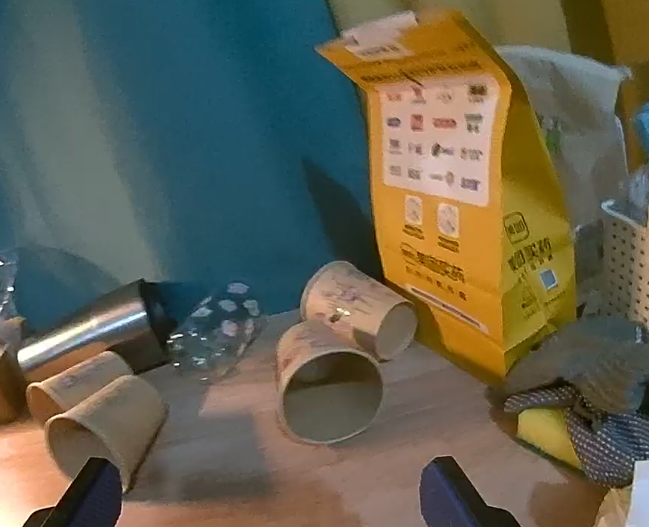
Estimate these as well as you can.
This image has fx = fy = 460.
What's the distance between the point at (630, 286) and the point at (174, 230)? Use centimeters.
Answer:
Straight line: 42.2 centimeters.
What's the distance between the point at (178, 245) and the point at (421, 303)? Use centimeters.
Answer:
Straight line: 25.7 centimeters.
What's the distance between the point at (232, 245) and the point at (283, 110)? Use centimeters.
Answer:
Straight line: 15.1 centimeters.
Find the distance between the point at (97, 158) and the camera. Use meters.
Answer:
0.425 meters, roughly.
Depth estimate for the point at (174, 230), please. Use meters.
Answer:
Close to 0.463 meters.
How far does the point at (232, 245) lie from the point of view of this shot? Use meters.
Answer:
Somewhere near 0.477 meters.
